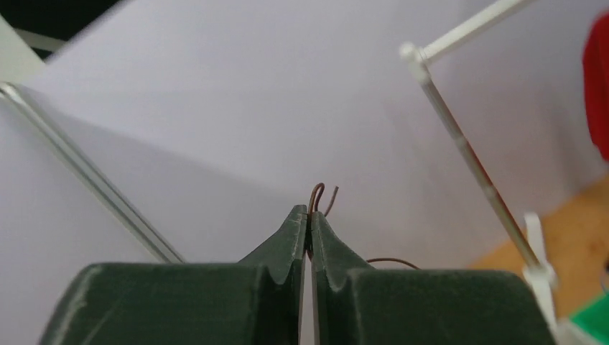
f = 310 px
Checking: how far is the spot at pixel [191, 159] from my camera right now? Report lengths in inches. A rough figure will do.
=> 26 in.
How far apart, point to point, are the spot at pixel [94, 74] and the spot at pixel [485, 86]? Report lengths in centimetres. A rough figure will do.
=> 81 cm.
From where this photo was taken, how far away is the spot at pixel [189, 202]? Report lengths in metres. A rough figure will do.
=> 0.68 m.
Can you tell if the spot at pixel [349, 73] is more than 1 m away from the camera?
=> No.
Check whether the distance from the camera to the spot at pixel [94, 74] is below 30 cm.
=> No.
